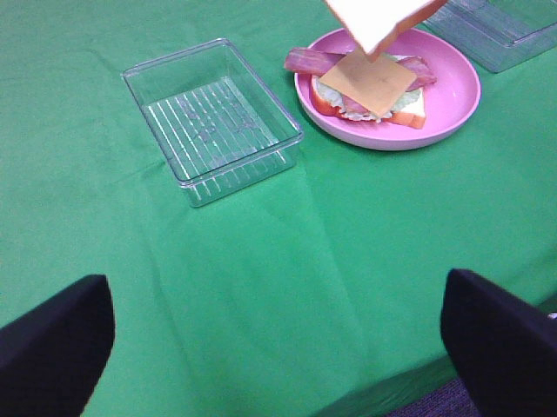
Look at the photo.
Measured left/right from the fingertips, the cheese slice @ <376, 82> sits 0.117 metres right.
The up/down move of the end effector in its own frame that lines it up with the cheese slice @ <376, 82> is 0.013 metres up.
